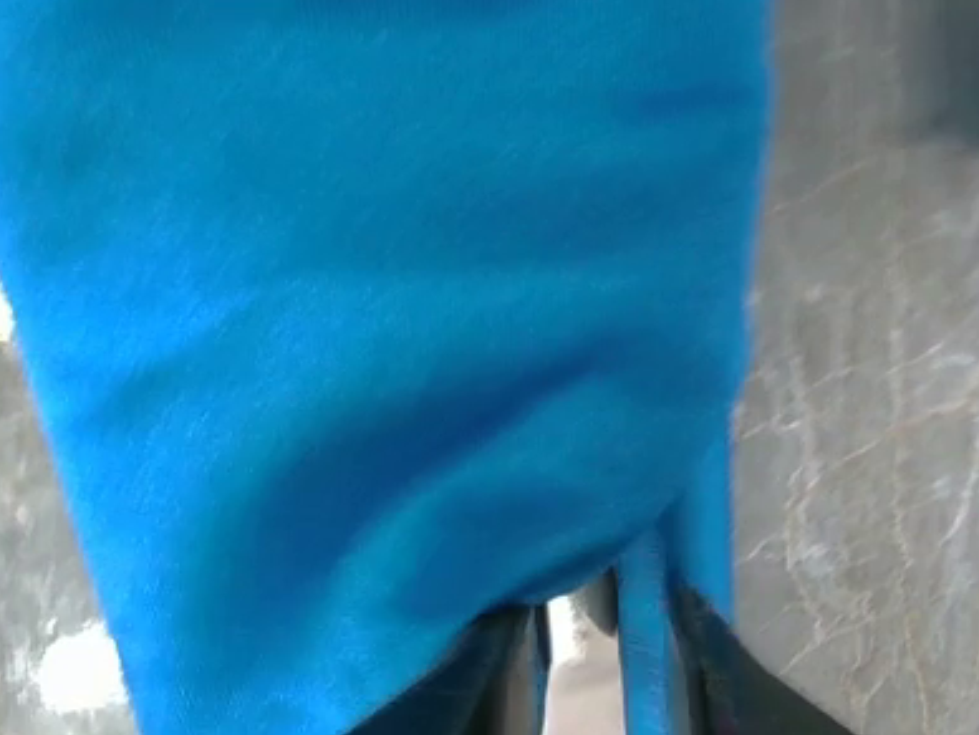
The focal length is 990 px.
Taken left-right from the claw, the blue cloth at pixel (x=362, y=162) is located 25 millimeters left.
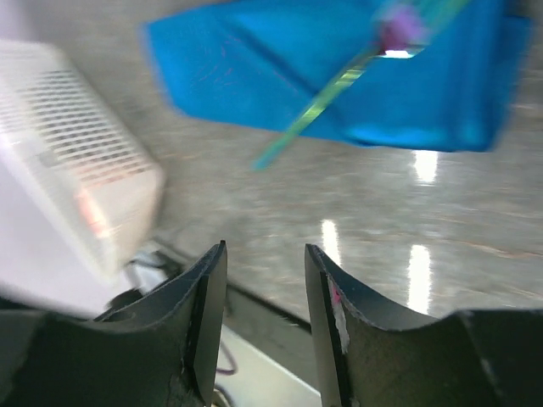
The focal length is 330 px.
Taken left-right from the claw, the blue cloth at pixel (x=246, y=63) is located 13 millimeters left.
